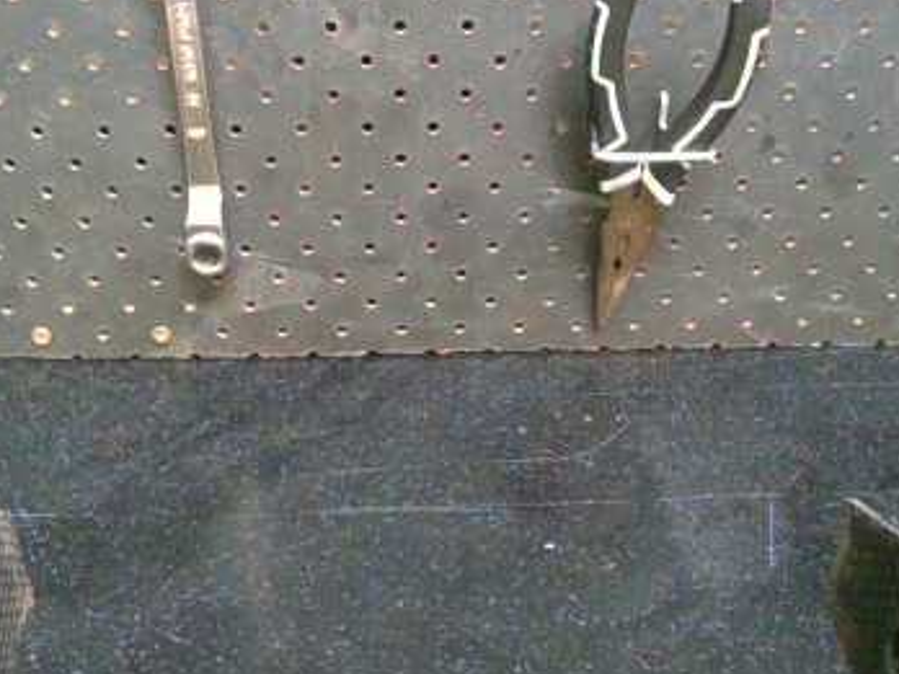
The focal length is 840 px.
Input: Left/right offset of the long metal wrench with respect to the end effector (mm)? A rough figure will do. Digits only. Use signs: + is right.
Output: -99
Input: What's the along-axis gap between the gripper tips and the long metal wrench (mm)? A rough figure will do. Digits only.
Output: 232
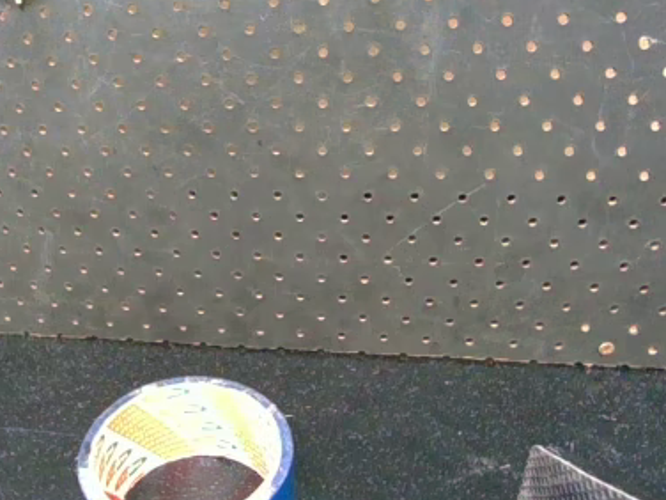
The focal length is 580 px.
Input: Left/right offset of the pegboard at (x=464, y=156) with respect to the end effector (mm)? A rough figure will do. Digits only. Count right as positive.
Output: +107
Input: What's the along-axis gap between the gripper tips and the tape roll (mm)? A rough figure will do. Digits only.
Output: 150
